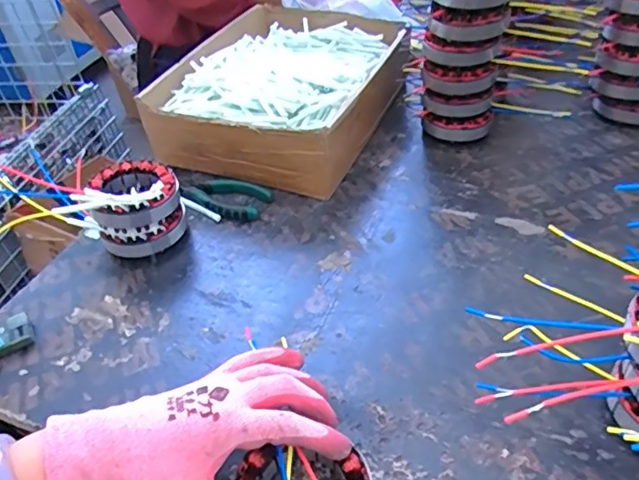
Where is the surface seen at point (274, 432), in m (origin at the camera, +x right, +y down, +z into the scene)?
(-0.027, 0.117, 0.332)

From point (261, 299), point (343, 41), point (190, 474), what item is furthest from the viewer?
point (343, 41)

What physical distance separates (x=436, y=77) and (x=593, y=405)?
0.388m

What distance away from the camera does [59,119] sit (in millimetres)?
1219

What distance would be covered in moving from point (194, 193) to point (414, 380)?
31.5cm

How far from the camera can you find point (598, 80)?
663mm

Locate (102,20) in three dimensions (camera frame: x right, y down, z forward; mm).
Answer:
(-468, -474, 1164)

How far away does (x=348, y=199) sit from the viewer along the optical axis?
604mm

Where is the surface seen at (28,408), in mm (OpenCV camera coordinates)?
(-231, 134, 433)

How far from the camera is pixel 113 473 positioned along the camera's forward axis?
12.24 inches

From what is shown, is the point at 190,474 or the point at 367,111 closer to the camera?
the point at 190,474

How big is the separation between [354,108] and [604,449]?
38.9 cm

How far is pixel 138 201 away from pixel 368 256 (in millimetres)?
224

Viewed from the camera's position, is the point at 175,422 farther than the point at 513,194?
No

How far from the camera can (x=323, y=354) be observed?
450 millimetres

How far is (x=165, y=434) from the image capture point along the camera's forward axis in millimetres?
320

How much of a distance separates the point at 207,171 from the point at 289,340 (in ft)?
0.872

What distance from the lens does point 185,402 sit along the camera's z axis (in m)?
0.336

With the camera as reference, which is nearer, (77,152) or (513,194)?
(513,194)

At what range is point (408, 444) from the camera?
39.0 centimetres

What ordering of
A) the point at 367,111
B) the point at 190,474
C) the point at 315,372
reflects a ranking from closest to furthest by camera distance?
the point at 190,474 → the point at 315,372 → the point at 367,111

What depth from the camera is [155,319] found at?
0.490 m

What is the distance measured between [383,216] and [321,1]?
0.398m
